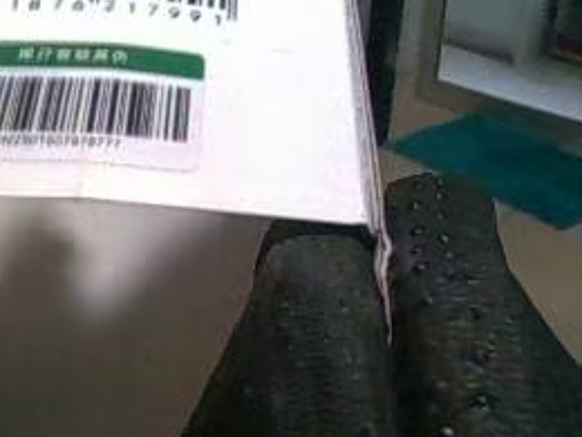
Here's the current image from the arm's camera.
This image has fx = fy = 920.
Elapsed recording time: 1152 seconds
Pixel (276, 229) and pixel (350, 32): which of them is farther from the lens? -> That would be pixel (350, 32).
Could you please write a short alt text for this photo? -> A white item with printed barcodes is seen close up above two dark, textured gripper fingers.
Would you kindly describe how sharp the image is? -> The image is rather soft and blurry, with little fine detail.
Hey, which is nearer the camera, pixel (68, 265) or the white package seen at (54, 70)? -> The white package seen at (54, 70) sits closer.
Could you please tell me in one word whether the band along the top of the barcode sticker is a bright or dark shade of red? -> Green
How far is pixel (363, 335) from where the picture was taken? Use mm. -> Maybe 66 mm.
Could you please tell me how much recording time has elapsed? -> 1152 seconds
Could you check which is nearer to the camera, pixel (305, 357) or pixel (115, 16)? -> Pixel (305, 357) is the nearer one.
